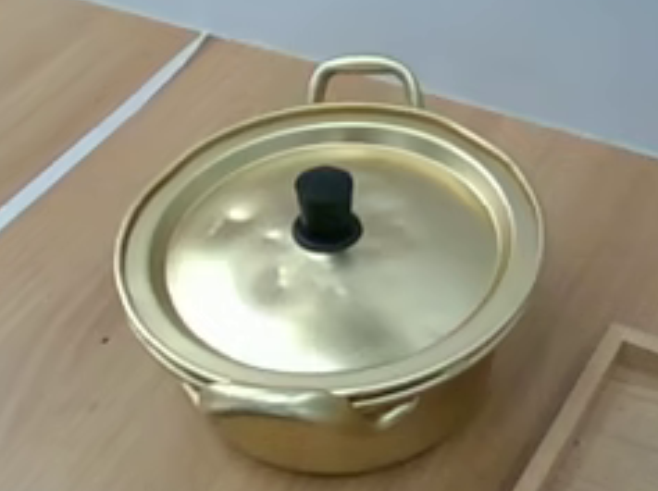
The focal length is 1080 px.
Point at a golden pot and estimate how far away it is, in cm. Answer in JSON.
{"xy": [331, 267], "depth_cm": 41.2}
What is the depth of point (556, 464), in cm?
41.5
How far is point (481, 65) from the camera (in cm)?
59.0
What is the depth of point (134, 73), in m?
0.646
